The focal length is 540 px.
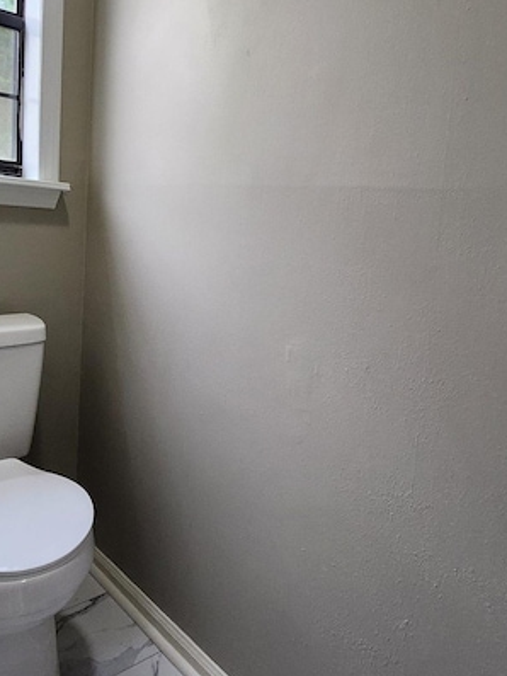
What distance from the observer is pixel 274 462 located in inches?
46.6

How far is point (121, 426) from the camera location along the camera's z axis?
171 centimetres

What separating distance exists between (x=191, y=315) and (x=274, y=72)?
61 centimetres

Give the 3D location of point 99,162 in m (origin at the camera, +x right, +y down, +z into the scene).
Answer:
(-0.45, -0.54, 1.68)

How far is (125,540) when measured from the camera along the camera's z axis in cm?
175

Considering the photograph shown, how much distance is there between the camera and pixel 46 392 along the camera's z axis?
185 cm

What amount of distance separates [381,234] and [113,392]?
1.09m

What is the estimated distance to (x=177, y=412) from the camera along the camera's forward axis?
57.6 inches

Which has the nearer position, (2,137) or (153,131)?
(153,131)

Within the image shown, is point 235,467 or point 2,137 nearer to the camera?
point 235,467

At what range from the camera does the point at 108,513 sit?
182 cm

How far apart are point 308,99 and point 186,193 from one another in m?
0.44

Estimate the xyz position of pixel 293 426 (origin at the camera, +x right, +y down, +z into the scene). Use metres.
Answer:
(0.09, 0.17, 1.13)

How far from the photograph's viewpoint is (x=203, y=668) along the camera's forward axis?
145cm

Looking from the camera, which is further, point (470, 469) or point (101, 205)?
point (101, 205)

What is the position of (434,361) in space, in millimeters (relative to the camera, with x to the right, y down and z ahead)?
(304, 35, 872)

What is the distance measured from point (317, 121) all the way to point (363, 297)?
35cm

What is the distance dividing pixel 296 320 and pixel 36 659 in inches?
36.4

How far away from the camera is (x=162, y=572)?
159 cm

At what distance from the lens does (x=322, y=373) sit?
1.06m

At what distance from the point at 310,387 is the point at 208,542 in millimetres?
545

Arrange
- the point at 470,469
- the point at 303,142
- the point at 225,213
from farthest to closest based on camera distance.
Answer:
the point at 225,213, the point at 303,142, the point at 470,469

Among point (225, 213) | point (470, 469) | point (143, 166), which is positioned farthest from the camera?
point (143, 166)
